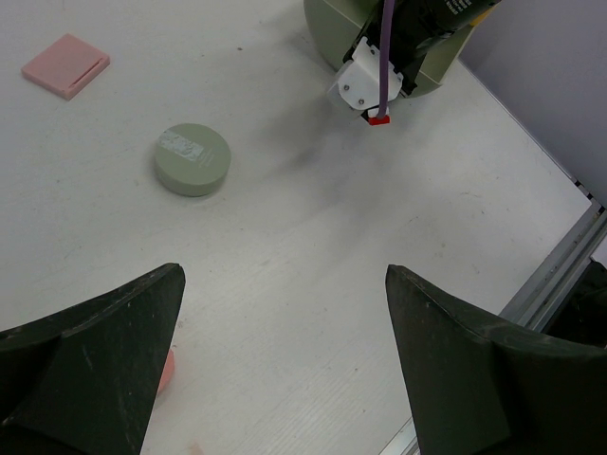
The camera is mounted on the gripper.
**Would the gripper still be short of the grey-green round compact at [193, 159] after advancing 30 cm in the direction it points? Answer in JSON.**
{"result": false}

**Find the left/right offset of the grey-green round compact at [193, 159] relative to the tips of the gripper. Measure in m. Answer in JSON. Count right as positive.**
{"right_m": -0.101}

